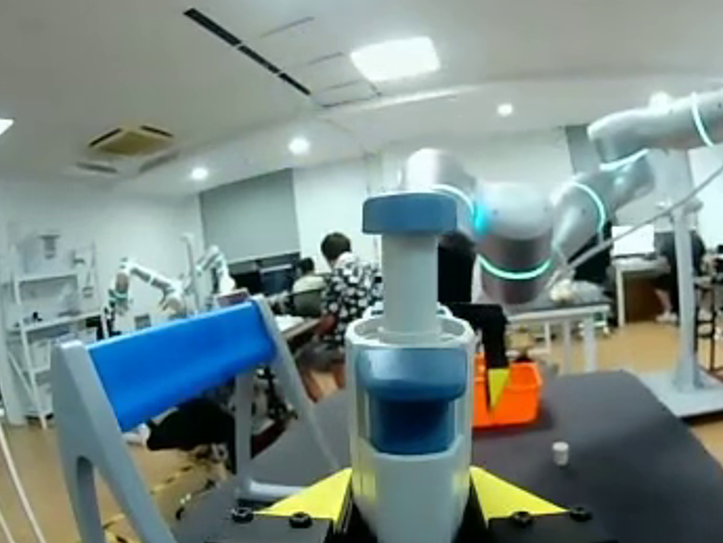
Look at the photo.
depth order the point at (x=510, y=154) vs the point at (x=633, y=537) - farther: the point at (x=510, y=154)
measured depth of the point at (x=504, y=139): 5.29 metres
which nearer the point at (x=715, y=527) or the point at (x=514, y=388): the point at (x=715, y=527)
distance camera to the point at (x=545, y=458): 0.54 metres
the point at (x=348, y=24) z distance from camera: 2.64 metres
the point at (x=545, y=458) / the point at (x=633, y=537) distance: 0.22 metres
